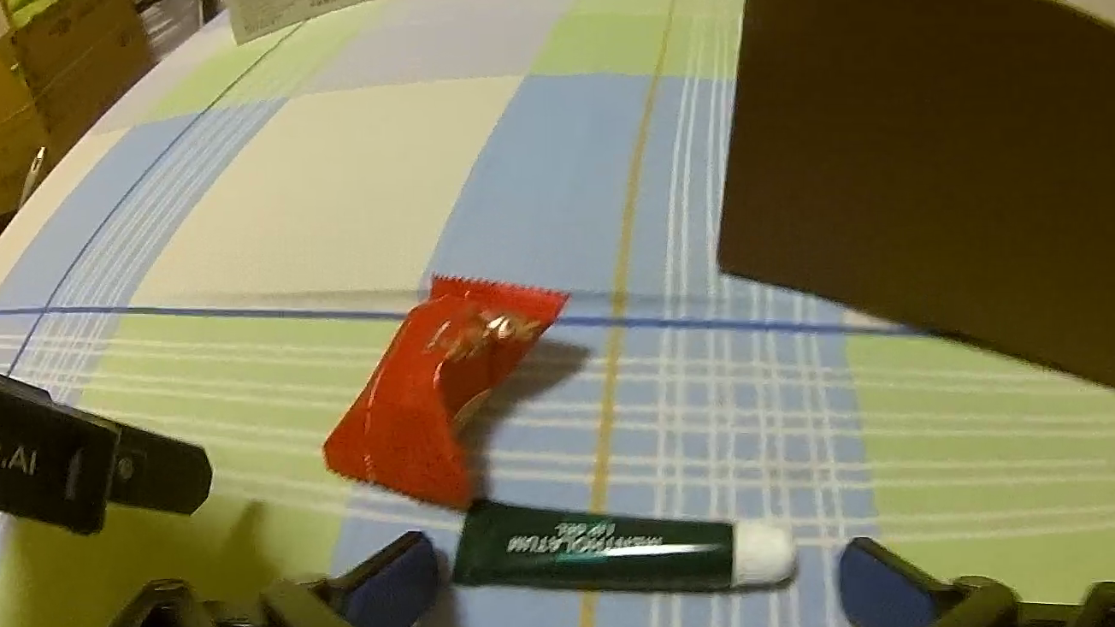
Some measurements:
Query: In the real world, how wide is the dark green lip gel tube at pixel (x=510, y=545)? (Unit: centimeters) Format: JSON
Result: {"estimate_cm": 1.8}
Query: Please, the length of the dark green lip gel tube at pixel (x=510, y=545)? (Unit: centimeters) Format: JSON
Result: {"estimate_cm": 8.2}
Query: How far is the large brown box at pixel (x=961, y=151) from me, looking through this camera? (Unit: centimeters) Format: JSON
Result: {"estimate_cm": 14.9}
